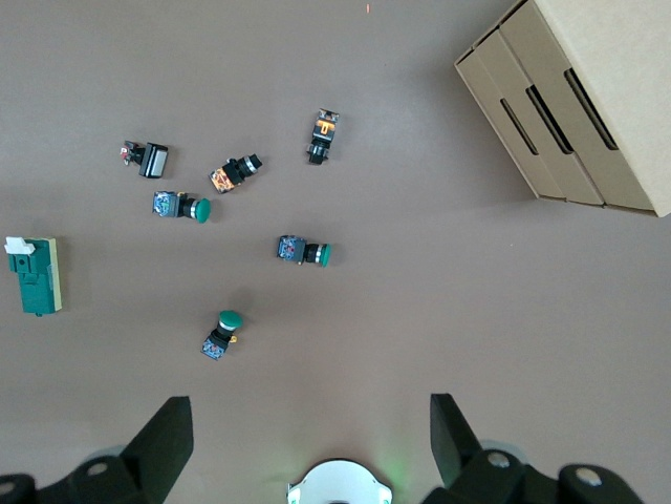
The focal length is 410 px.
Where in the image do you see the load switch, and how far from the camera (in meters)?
[35, 276], 0.623 meters

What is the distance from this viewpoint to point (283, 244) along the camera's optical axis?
62.2 centimetres

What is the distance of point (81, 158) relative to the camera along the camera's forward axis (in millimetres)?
622

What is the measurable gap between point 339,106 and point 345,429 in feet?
1.781

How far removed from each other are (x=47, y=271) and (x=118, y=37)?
0.374 m

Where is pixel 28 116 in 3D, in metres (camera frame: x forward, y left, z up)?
(0.610, 0.469, 0.209)

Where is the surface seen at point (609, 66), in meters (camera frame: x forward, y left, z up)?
(0.355, -0.240, 0.165)

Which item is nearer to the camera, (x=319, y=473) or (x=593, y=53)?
(x=593, y=53)

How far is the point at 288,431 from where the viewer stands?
28.26 inches

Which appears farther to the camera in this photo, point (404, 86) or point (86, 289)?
point (86, 289)

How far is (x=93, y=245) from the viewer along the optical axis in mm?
650

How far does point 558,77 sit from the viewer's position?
1.264 feet

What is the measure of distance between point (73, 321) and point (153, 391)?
17.7cm

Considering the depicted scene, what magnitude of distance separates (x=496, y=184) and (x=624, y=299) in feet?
0.962

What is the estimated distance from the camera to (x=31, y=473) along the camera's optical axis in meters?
0.740

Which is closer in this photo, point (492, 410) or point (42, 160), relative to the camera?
point (42, 160)

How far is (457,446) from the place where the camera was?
0.114 metres

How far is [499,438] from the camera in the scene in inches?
28.22
